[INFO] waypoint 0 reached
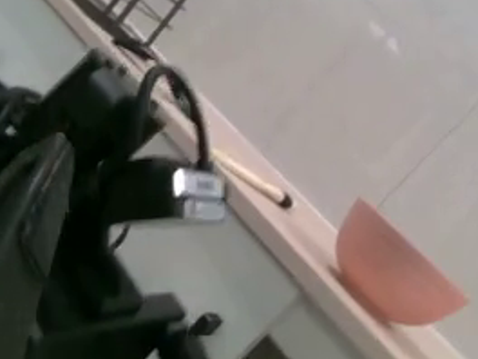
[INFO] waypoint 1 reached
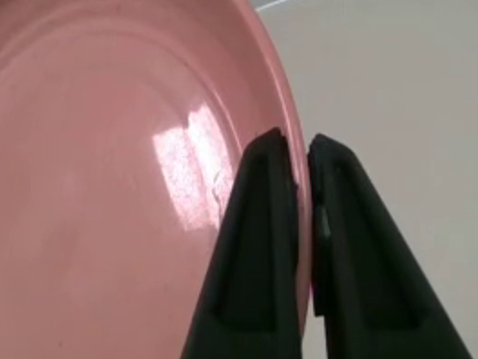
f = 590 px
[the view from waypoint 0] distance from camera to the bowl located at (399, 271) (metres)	0.529
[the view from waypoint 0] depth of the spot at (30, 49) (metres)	0.787
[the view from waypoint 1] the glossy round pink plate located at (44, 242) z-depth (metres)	0.168
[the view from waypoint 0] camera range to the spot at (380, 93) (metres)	1.188
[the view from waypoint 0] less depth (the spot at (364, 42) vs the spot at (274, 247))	spot at (274, 247)
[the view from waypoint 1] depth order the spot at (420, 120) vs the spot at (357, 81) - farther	spot at (357, 81)
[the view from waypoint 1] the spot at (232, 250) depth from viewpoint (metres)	0.090
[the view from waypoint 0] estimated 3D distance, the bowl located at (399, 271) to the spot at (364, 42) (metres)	0.805
